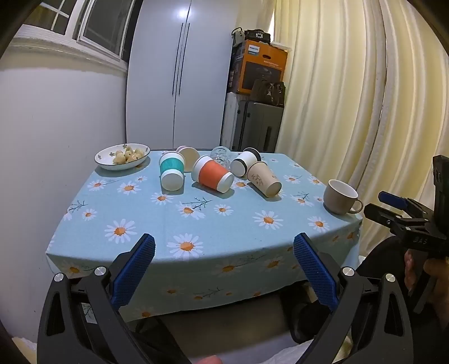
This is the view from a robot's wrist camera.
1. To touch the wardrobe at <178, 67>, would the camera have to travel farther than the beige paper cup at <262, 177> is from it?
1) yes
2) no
1
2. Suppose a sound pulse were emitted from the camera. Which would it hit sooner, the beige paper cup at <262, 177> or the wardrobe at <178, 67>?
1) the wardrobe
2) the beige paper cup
2
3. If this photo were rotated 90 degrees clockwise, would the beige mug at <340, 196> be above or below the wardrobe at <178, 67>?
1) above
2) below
2
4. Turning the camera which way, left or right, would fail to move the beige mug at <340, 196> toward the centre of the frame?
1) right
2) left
2
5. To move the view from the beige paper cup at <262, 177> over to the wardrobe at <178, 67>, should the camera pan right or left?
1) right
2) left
2
